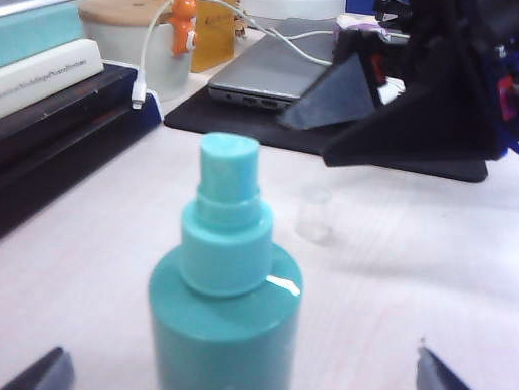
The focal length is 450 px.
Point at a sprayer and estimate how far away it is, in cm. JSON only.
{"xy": [227, 311], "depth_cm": 12.7}
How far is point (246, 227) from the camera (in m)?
0.121
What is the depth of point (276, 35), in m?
0.534
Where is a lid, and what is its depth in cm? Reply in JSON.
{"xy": [313, 216], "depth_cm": 28.5}
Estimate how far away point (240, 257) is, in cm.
12.1
